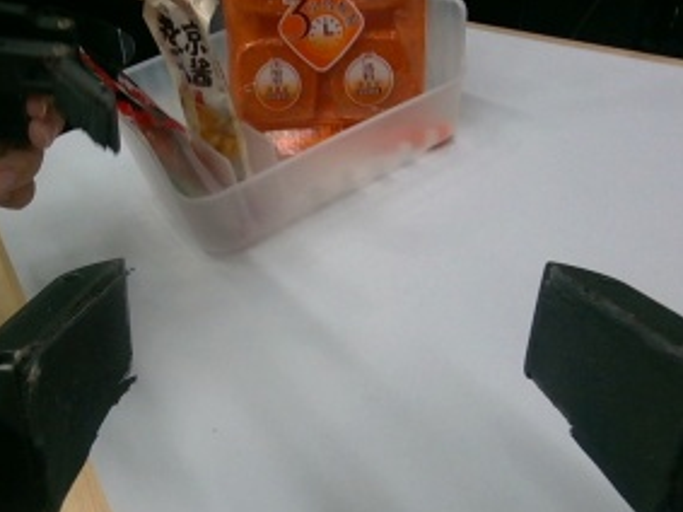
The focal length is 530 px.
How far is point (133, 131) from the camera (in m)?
0.326
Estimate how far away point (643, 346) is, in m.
0.069
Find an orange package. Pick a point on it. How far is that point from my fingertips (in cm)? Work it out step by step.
Where the fingertips would meet: at (317, 307), depth: about 11.2 cm
Orange package: at (324, 32), depth: about 37.5 cm
Forward = object depth - fingertip depth = 37.5 - 11.2 = 26.3 cm
Right of the fingertips: about 2.6 cm
Down from the fingertips: about -17.8 cm
Distance = sqrt(forward^2 + right^2 + down^2) = sqrt(26.3^2 + 2.6^2 + (-17.8)^2) = 31.9 cm
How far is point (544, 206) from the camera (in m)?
0.316
